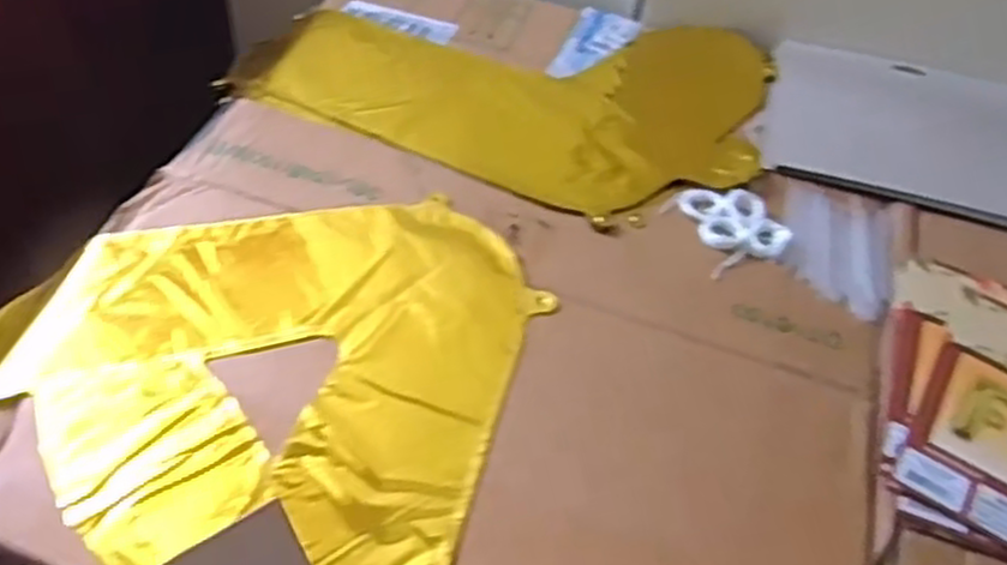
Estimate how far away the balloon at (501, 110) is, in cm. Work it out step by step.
Opposite edges: (233, 82), (762, 110)
Real span ~ 41.6 cm
Apparent span = sqrt((762 - 233)**2 + (110 - 82)**2) = 530 px
Focal length ~ 890 px
Depth = focal length * real span / apparent span = 890 * 41.6 / 530 = 69.9 cm
